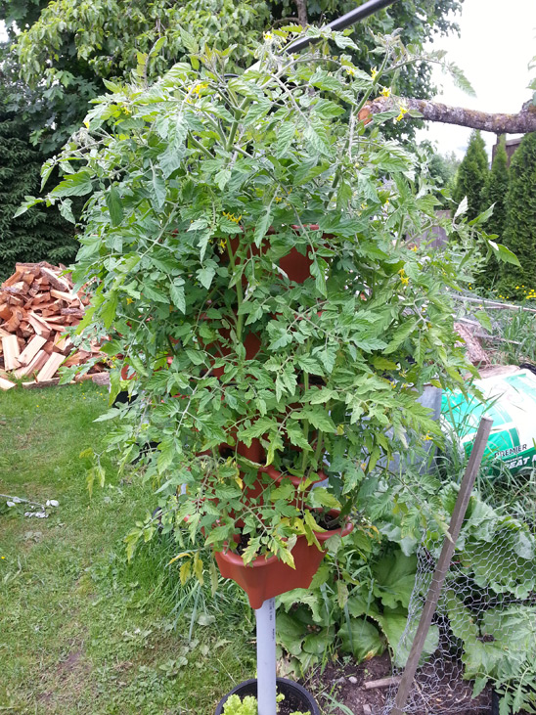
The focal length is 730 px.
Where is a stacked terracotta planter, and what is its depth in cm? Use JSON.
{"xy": [303, 555], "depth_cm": 176.6}
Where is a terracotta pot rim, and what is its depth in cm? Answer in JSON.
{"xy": [274, 558], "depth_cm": 169.4}
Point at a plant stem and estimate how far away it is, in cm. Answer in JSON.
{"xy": [238, 291], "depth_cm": 158.0}
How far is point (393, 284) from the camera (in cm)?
162.4
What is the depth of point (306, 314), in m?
1.528
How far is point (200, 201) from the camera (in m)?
1.464
